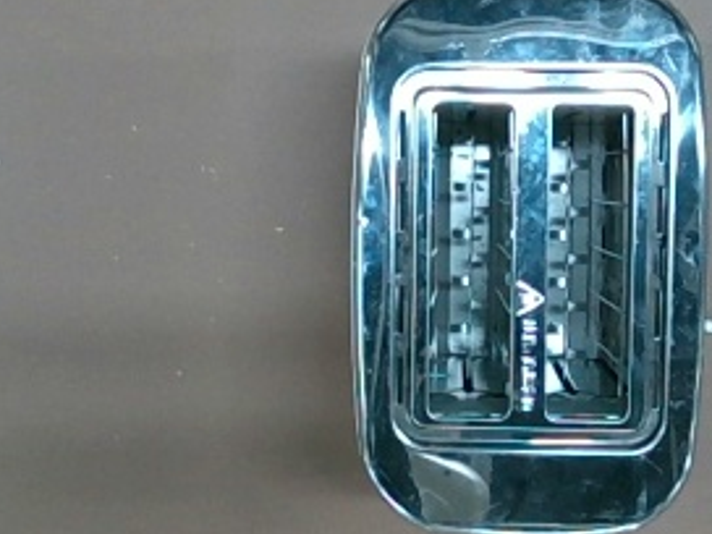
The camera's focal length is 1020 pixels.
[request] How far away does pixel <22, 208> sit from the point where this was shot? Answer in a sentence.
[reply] The estimated depth of pixel <22, 208> from the camera is 25.4 in.
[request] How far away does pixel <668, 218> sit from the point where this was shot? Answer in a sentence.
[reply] The estimated depth of pixel <668, 218> from the camera is 17.2 in.
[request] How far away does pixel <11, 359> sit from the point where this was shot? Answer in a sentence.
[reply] The estimated depth of pixel <11, 359> from the camera is 25.8 in.
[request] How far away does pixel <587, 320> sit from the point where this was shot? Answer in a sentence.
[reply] The estimated depth of pixel <587, 320> from the camera is 18.5 in.
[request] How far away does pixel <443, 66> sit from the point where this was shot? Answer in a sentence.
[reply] The estimated depth of pixel <443, 66> from the camera is 17.0 in.
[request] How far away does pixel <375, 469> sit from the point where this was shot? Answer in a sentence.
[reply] The estimated depth of pixel <375, 469> from the camera is 17.9 in.
